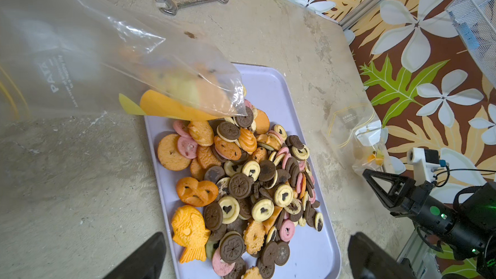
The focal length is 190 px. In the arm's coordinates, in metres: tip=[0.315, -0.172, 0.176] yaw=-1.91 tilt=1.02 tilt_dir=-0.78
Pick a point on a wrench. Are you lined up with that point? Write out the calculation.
Wrench: at (191, 1)
Where the gripper would land if it went straight down: (182, 234)
Gap right in the image ≈ -0.038 m (measured parallel to the ground, though from here the point appears right of the landing spot)
Gap up in the image ≈ 0.336 m
Image right, in the arm's axes = (cos(yaw), sin(yaw)) = (cos(-1.91), sin(-1.91)) = (-0.333, -0.943)
Image up, in the arm's axes = (-sin(yaw), cos(yaw)) = (0.943, -0.333)
Move = gap right · image right + gap up · image up = -0.038 · (-0.333, -0.943) + 0.336 · (0.943, -0.333) = (0.330, -0.076) m
Target = tip + move = (0.315, -0.172) + (0.330, -0.076) = (0.645, -0.248) m
Distance to move = √(0.330² + (-0.076)²) = 0.339 m
Lined up (within 0.02 m)? 0.339 ≥ 0.02, so no
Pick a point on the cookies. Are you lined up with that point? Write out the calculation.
Cookies: at (245, 189)
Where the gripper would land if it went straight down: (182, 234)
Gap right in the image ≈ 0.063 m
Gap up in the image ≈ 0.047 m
Image right, in the arm's axes = (cos(yaw), sin(yaw)) = (cos(-1.91), sin(-1.91)) = (-0.333, -0.943)
Image up, in the arm's axes = (-sin(yaw), cos(yaw)) = (0.943, -0.333)
Move = gap right · image right + gap up · image up = 0.063 · (-0.333, -0.943) + 0.047 · (0.943, -0.333) = (0.023, -0.075) m
Target = tip + move = (0.315, -0.172) + (0.023, -0.075) = (0.338, -0.247) m
Distance to move = √(0.023² + (-0.075)²) = 0.078 m
Lined up (within 0.02 m)? 0.078 ≥ 0.02, so no
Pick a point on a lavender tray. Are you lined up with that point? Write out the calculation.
Lavender tray: at (311, 262)
Where the gripper would land if it went straight down: (182, 234)
Gap right in the image ≈ 0.223 m
Gap up in the image ≈ -0.045 m
Image right, in the arm's axes = (cos(yaw), sin(yaw)) = (cos(-1.91), sin(-1.91)) = (-0.333, -0.943)
Image up, in the arm's axes = (-sin(yaw), cos(yaw)) = (0.943, -0.333)
Move = gap right · image right + gap up · image up = 0.223 · (-0.333, -0.943) + (-0.045) · (0.943, -0.333) = (-0.117, -0.195) m
Target = tip + move = (0.315, -0.172) + (-0.117, -0.195) = (0.198, -0.367) m
Distance to move = √((-0.117)² + (-0.195)²) = 0.227 m
Lined up (within 0.02 m)? 0.227 ≥ 0.02, so no
